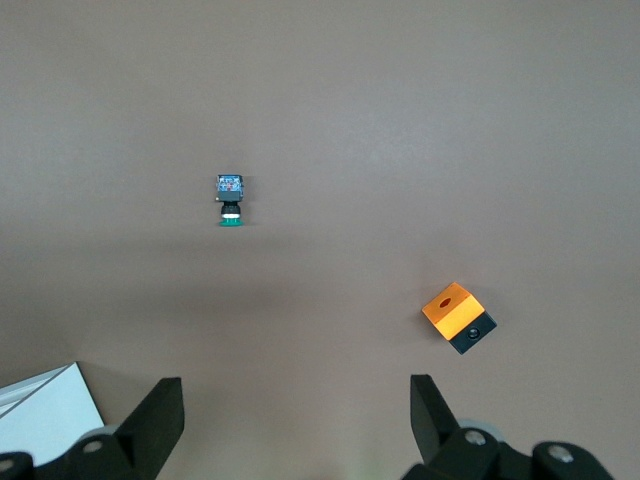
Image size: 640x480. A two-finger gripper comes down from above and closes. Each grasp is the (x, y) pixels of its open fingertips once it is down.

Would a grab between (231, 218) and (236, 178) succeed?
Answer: No

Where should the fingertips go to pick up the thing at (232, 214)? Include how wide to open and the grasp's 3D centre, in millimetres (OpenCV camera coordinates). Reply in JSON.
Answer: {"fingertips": [[215, 200], [251, 199]], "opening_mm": 57, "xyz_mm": [-139, -65, 608]}

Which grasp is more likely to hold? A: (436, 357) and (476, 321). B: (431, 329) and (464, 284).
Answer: B

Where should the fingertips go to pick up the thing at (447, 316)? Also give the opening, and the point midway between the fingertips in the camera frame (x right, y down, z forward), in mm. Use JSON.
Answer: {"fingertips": [[437, 337], [481, 299]], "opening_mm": 90, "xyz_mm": [215, 121, 608]}

